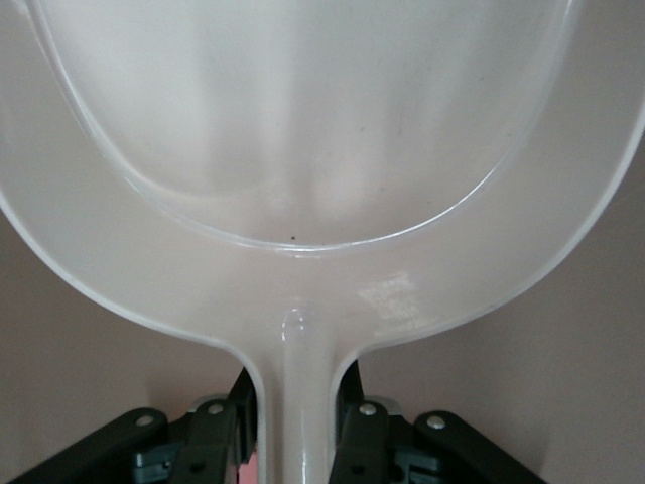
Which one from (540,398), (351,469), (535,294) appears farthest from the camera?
(540,398)

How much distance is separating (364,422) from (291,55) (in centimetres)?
13.9

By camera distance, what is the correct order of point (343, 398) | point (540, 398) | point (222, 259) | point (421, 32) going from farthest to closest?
point (540, 398)
point (222, 259)
point (421, 32)
point (343, 398)

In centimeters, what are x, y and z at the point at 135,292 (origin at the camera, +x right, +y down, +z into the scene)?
(-6.9, 1.7, 14.1)

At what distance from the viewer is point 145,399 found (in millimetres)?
341

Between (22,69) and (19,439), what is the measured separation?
39.3 cm

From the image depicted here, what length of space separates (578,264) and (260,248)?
0.209 meters

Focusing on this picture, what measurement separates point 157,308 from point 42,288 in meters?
0.238

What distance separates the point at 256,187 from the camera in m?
0.177

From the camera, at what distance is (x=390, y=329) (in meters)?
0.149

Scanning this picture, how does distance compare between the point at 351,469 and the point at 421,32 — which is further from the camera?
the point at 421,32

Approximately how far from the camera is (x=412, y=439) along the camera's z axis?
0.110 meters

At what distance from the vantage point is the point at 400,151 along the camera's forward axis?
0.169 metres

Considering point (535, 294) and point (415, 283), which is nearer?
point (415, 283)

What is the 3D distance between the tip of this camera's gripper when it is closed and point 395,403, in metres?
0.057

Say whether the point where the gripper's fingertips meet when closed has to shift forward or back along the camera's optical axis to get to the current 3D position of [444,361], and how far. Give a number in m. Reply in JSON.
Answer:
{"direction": "forward", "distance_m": 0.127}

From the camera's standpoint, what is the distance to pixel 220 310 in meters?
0.151

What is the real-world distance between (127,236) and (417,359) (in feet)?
0.726

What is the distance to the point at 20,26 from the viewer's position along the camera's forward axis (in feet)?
0.477

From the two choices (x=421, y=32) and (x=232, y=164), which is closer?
(x=421, y=32)

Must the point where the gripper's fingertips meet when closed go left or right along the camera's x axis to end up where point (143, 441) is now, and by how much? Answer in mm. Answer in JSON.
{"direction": "left", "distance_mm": 38}

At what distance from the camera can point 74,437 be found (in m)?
0.370

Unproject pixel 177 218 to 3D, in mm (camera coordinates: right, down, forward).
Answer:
(-68, -13, 179)

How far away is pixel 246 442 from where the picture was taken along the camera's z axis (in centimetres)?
12.7

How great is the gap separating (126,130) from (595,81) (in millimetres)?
189

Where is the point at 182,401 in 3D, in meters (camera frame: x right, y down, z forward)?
(-0.124, 0.135, 0.337)

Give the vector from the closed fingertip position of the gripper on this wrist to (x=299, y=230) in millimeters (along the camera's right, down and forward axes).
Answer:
(-2, -70, 16)
